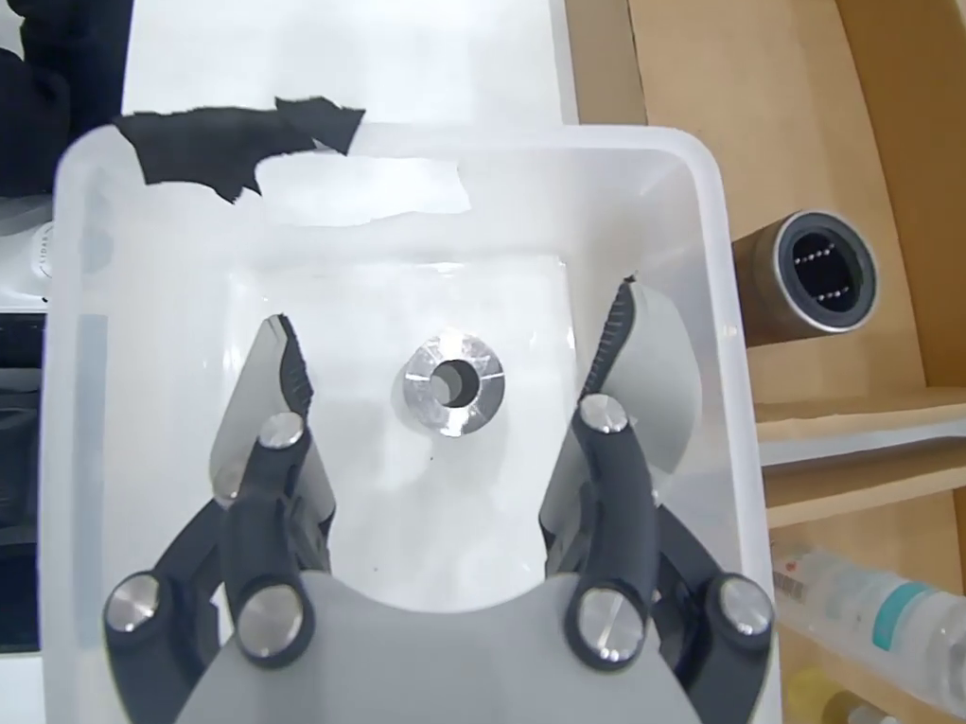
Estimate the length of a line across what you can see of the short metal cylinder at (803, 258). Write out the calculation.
True size ≈ 4.9 cm
Edges: (797, 213), (815, 336)
Size in pixels = √((815 − 797)² + (336 − 213)²) = 124 px
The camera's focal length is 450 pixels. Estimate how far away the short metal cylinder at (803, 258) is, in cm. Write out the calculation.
Distance = focal length × true size / size in pixels = 450 × 4.9 / 124 = 17.8 cm
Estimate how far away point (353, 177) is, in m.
0.149
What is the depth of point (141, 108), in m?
0.224
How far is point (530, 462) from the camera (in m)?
0.217
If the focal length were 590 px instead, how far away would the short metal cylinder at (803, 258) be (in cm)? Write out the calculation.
Distance = focal length × true size / size in pixels = 590 × 4.9 / 124 = 23.3 cm
